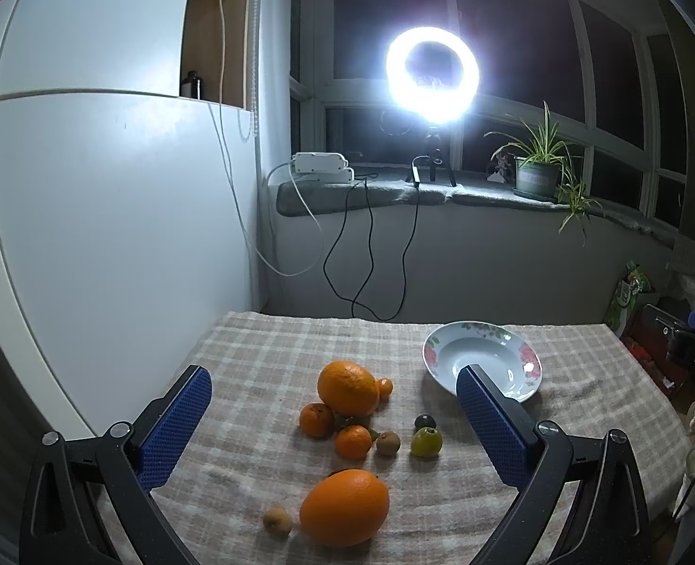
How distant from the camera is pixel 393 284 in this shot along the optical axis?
2.505 feet

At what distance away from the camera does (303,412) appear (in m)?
0.294

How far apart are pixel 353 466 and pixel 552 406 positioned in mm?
278

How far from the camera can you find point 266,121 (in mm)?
672

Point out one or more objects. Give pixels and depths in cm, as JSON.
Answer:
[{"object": "white floral plate", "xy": [482, 347], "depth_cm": 41.0}, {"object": "checked tablecloth", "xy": [255, 347], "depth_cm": 43.1}, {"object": "white wall panel", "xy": [103, 233], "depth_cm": 23.8}, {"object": "green fruit", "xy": [426, 441], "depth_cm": 25.7}]

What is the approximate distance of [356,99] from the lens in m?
1.213

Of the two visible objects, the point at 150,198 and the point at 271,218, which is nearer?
the point at 150,198

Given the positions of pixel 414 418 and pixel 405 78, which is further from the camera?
pixel 405 78

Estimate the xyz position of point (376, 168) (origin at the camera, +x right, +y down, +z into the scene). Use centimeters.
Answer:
(13.4, -51.4, 125.3)

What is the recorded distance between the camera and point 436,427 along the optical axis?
0.986 ft

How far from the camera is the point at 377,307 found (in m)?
0.796

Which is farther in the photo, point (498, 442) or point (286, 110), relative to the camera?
point (286, 110)

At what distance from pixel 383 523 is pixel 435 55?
0.981 meters

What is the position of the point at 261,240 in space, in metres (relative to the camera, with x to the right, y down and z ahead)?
(-0.225, -0.112, 0.742)

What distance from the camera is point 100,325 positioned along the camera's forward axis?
0.237m

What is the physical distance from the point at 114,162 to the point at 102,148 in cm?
2.7

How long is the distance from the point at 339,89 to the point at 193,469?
148.7cm

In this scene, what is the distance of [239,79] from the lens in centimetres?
54.6
